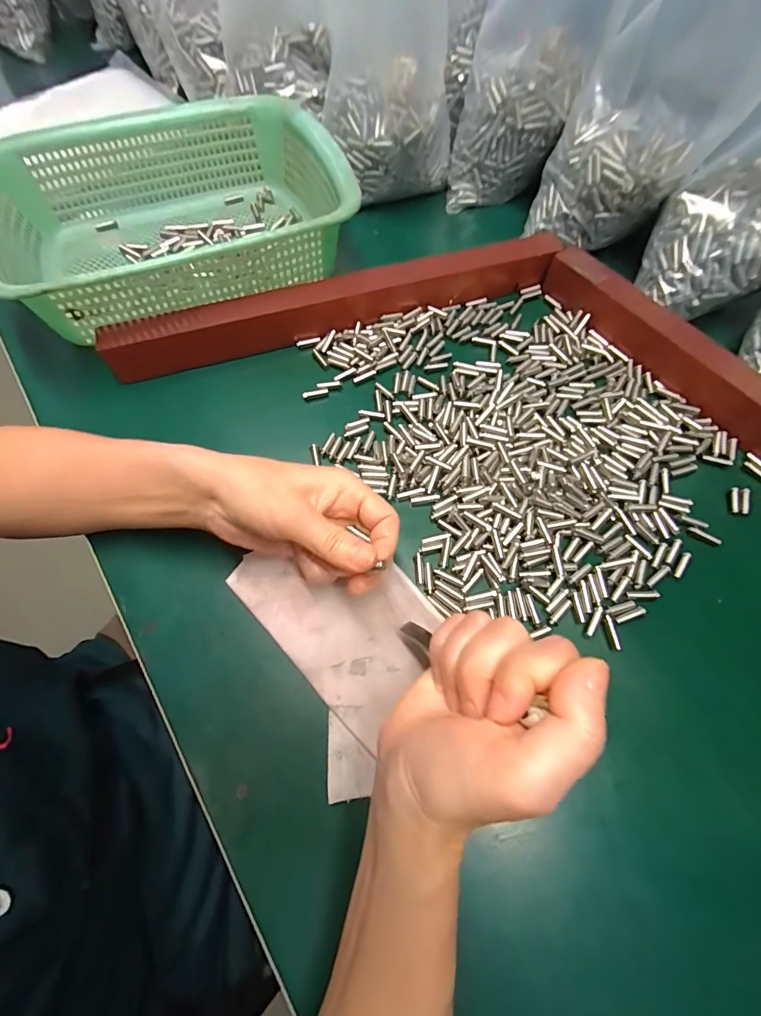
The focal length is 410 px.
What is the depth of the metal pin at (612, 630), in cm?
25.6
